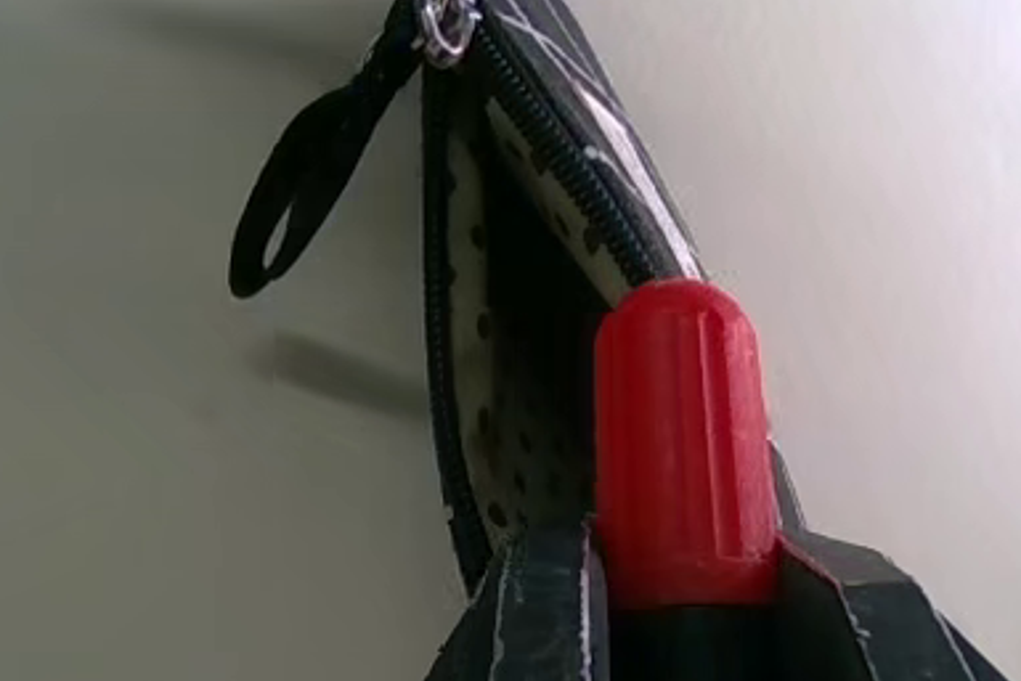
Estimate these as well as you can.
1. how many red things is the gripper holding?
just one
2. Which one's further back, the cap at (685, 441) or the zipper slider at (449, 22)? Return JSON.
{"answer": "zipper slider"}
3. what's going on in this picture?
a gripper is holding something with a red ribbed end next to an open zippered pouch on a pale surface.
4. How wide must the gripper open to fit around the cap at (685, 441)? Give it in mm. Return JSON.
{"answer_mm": 16}
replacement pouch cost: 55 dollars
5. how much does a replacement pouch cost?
a replacement pouch costs 55 dollars.
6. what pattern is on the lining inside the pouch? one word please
dots
